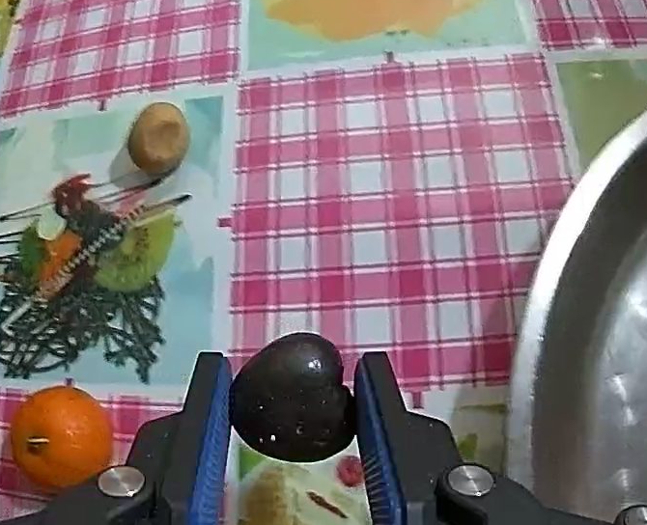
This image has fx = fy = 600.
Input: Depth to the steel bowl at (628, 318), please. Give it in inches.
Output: 7.1 in
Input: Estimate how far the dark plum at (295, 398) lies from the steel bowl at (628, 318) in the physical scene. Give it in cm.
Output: 12.5 cm
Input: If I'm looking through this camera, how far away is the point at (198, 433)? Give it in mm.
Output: 96 mm
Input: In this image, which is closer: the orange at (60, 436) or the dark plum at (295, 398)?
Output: the dark plum
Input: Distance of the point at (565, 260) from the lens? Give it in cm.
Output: 16.0 cm
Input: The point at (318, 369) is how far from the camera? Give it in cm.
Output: 12.2 cm
